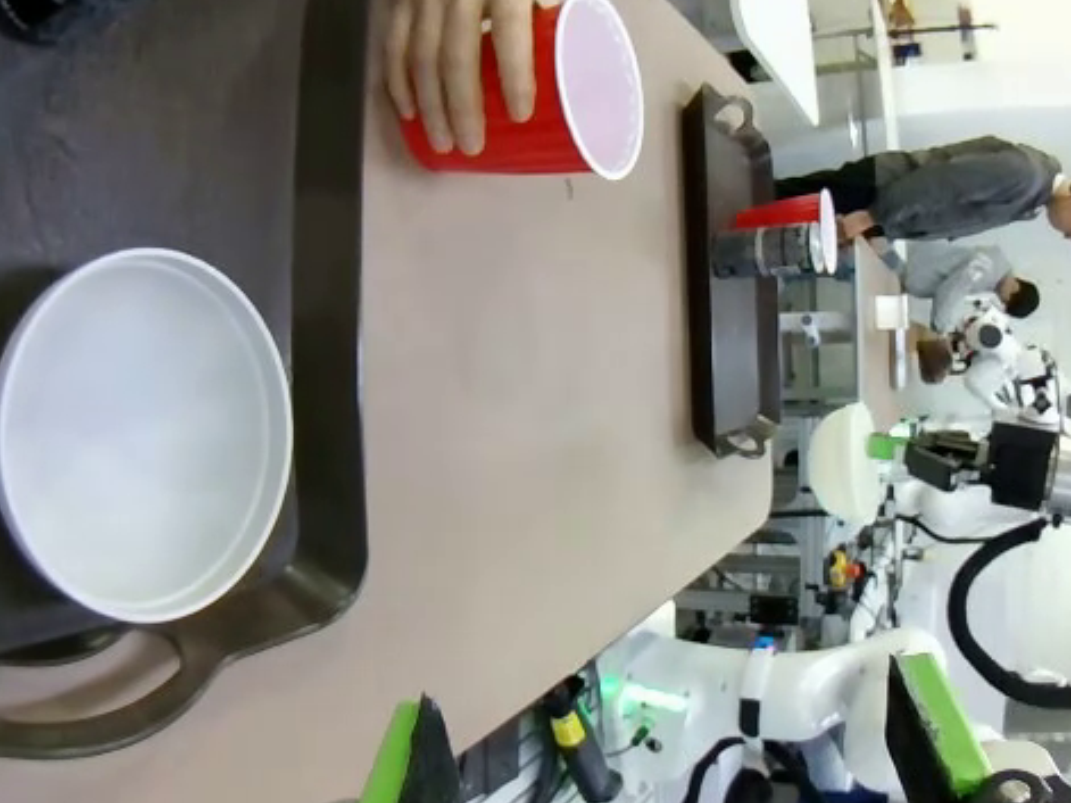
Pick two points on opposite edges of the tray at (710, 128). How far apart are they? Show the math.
Real size ≈ 41.6 cm
Edges: (724, 95), (738, 452)
Size in pixels = √((738 - 724)² + (452 - 95)²) = 357 px
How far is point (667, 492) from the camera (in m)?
0.757
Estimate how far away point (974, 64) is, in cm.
405.5
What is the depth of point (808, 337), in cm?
242.8
